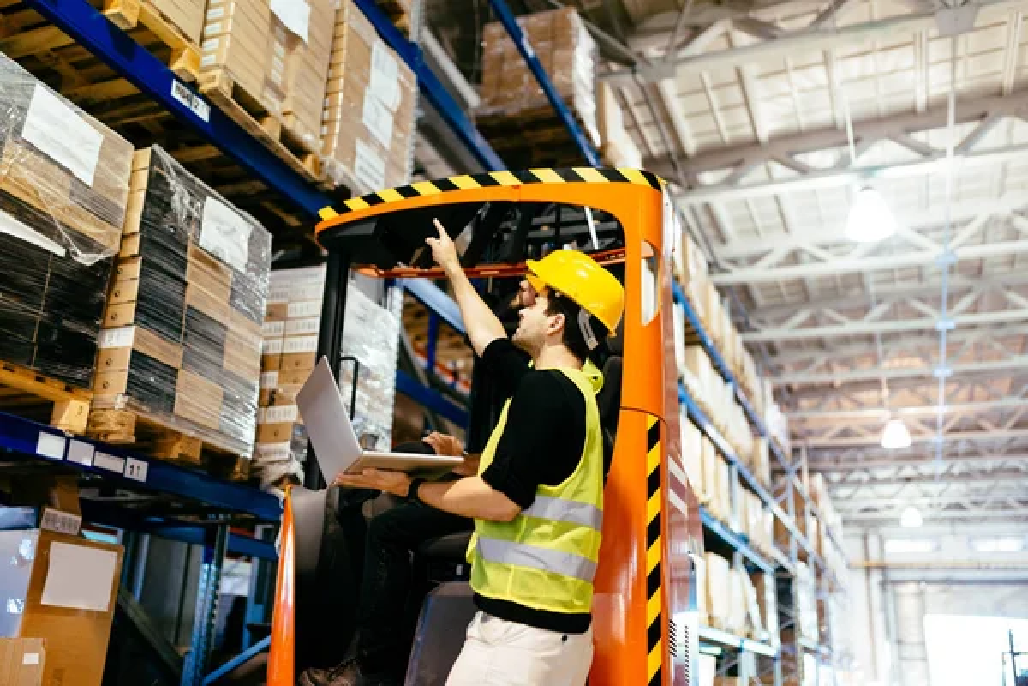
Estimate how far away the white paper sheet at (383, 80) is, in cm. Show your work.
Opposite edges: (383, 42), (389, 110)
Physical size ≈ 37.0 cm
Size in the image = √((389 − 383)² + (110 − 42)²) = 68 px
Focal length ≈ 910 px
Depth = focal length × physical size ÷ size in the image = 910 × 37.0 ÷ 68 = 495.1 cm
